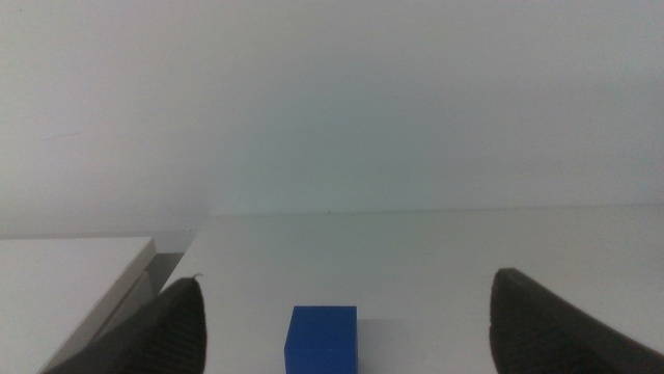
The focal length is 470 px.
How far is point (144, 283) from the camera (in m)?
0.58
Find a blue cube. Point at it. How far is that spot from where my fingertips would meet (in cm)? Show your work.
Where the fingertips would meet: pixel (351, 302), depth: about 11.9 cm
Blue cube: pixel (322, 339), depth: about 34.6 cm
Forward = object depth - fingertip depth = 34.6 - 11.9 = 22.7 cm
Right of the fingertips: about -1.5 cm
Down from the fingertips: about 8.2 cm
Straight-line distance = sqrt(forward^2 + right^2 + down^2) = sqrt(22.7^2 + (-1.5)^2 + 8.2^2) = 24.2 cm
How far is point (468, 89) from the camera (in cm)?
59.2
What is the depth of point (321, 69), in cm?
58.8
